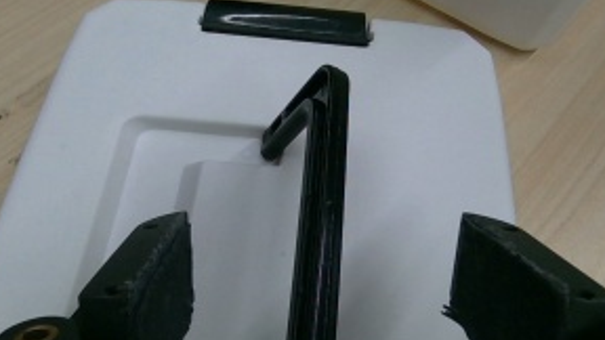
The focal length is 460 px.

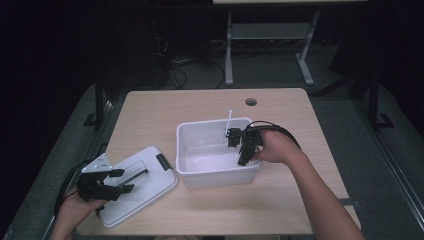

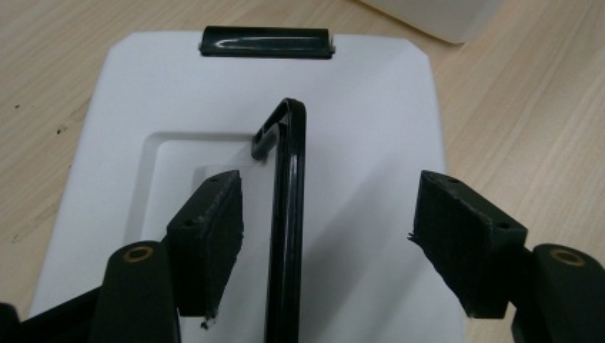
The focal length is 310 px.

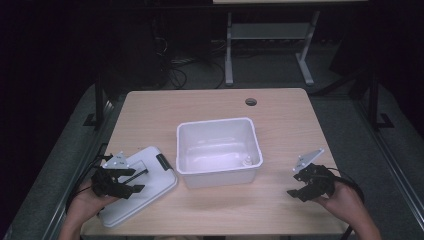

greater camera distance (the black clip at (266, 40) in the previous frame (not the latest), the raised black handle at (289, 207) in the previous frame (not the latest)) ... The black clip
